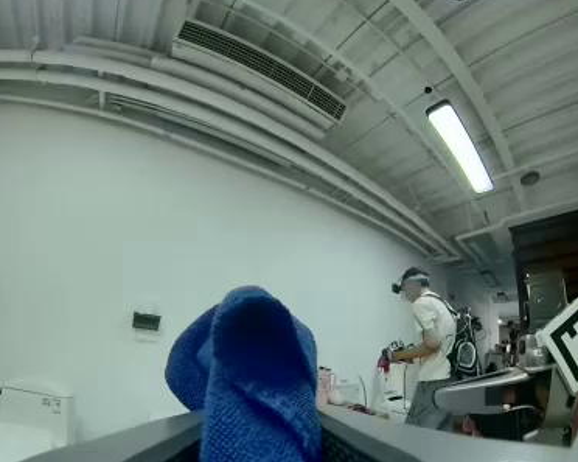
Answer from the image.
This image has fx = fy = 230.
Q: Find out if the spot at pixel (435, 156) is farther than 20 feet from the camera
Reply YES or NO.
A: NO
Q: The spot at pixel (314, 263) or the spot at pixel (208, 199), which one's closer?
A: the spot at pixel (208, 199)
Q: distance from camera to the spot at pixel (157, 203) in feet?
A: 5.1 feet
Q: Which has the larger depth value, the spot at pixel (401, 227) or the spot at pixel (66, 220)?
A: the spot at pixel (401, 227)
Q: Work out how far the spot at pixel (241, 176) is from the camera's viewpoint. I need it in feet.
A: 6.8 feet
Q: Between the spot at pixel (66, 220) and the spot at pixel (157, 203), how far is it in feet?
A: 2.1 feet
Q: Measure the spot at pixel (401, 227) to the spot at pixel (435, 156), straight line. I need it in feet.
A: 3.6 feet
